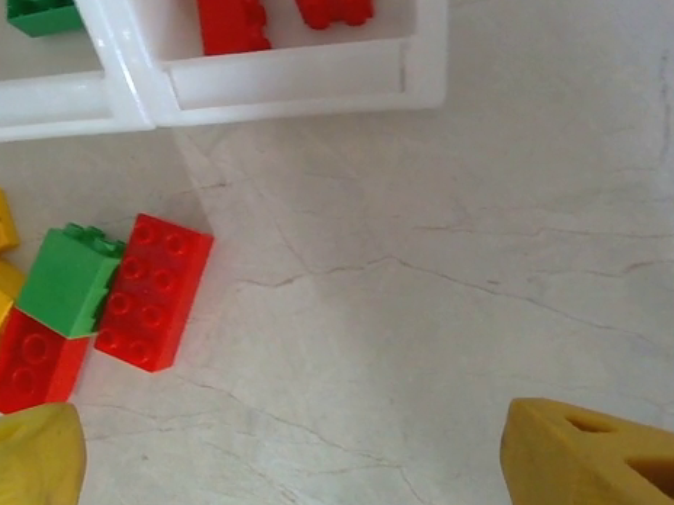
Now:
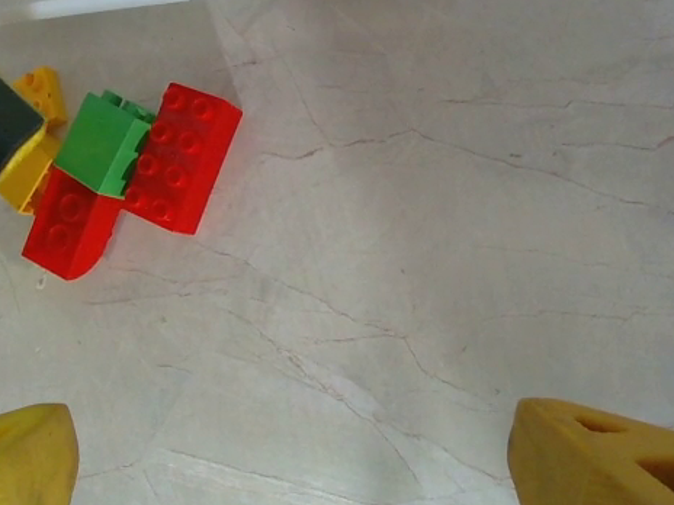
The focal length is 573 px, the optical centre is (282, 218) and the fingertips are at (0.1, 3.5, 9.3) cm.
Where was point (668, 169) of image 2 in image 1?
[634, 294]
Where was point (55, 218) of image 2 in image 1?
[19, 361]
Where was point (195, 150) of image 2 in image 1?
[171, 288]
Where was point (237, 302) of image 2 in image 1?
[223, 436]
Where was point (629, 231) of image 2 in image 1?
[604, 355]
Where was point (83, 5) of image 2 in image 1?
[36, 132]
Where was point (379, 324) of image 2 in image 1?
[372, 453]
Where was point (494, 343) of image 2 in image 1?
[486, 468]
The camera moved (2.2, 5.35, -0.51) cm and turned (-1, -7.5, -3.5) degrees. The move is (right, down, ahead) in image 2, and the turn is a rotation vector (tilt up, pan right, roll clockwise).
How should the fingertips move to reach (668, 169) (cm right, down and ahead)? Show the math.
Same point in image 1: (634, 294)
Lens distortion: small
Corrected for the turn = (634, 294) rotated by (1, 7.5, 3.5) degrees = (740, 316)
Shift in y = 316 - 169 = 147 px
Pixels from centre = 316 - 218 = 98 px
Depth = (focal length · move down - pixels from centre · move ahead) / shift = (573 · 5.35 - 98 · (-0.51)) / 147 = (3065.55 - (-49.98)) / 147 = 3115.53 / 147 = 21.2 cm
Right of the camera ≈ 14.5 cm
Down from the camera ≈ -1.9 cm
Offset = (right, down, depth) - fingertips = (14.5, -1.9, 21.2) - (0.1, 3.5, 9.3) = (14.4, -5.4, 11.9) cm
Between the fingers? no
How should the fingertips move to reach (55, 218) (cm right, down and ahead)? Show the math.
Same point in image 1: (19, 361)
Lens distortion: small
Corrected for the turn = (19, 361) rotated by (1, 7.5, 3.5) degrees = (99, 330)
Shift in y = 330 - 218 = 112 px
Pixels from centre = 330 - 218 = 112 px
Depth = (focal length · move down - pixels from centre · move ahead) / shift = (573 · 5.35 - 112 · (-0.51)) / 112 = (3065.55 - (-57.12)) / 112 = 3122.67 / 112 = 27.9 cm
Right of the camera = (x - centre x) · depth / focal length = (55 - 282) · 27.9 / 573 = -11.1 cm
Down from the camera = (y - centre y) · depth / focal length = (218 - 218) · 27.9 / 573 = 0.0 cm
Offset = (right, down, depth) - fingertips = (-11.1, 0.0, 27.9) - (0.1, 3.5, 9.3) = (-11.2, -3.5, 18.6) cm
Between the fingers? no
